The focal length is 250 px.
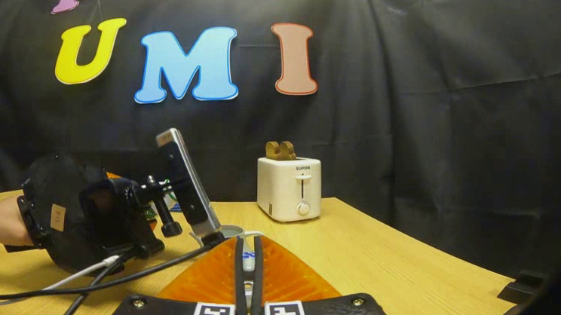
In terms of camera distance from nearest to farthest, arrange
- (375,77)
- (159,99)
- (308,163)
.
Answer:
(308,163)
(159,99)
(375,77)

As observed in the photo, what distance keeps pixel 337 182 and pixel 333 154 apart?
111 mm

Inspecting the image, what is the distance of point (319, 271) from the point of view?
30.8cm

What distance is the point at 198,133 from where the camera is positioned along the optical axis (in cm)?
73.6

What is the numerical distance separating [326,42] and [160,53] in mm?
617

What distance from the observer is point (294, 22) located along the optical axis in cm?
79.0

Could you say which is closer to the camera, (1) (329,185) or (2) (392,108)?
(2) (392,108)

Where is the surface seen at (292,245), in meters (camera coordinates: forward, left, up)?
(0.418, -0.028, -0.184)

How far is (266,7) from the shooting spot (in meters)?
0.77

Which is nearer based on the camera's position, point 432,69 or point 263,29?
point 432,69

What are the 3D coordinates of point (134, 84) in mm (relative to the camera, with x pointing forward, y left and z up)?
(669, 490, 276)

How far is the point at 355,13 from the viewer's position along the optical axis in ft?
2.60

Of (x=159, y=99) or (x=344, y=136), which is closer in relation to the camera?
(x=159, y=99)

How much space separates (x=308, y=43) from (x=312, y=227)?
0.72 metres

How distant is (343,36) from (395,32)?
0.708 ft

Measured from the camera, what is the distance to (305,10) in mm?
799

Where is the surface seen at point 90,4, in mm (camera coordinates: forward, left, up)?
(598, 832, 776)

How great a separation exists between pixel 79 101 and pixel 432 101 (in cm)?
118.4

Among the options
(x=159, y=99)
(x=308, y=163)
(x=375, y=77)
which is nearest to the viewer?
(x=308, y=163)

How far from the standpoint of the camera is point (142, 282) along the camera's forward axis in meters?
0.23

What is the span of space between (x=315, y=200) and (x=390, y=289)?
341 mm

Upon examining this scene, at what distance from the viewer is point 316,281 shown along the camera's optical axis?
0.09m

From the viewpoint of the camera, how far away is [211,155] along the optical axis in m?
0.76
